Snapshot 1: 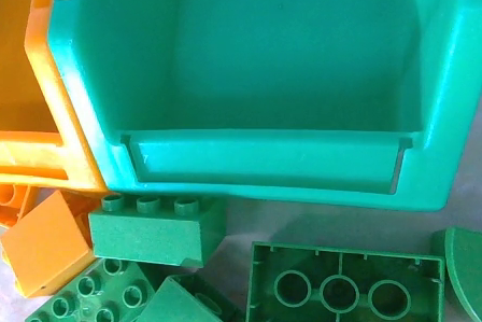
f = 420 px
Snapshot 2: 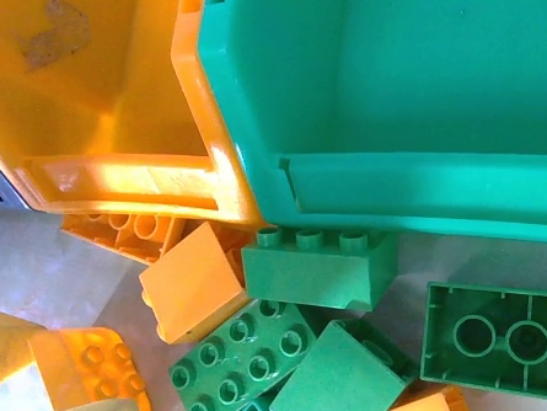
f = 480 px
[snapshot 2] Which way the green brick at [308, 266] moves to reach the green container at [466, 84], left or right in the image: right.
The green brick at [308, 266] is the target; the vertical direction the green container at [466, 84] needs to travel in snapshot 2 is down.
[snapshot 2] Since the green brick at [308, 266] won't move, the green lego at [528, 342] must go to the left in the image to meet it.
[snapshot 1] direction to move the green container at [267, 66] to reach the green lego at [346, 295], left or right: right
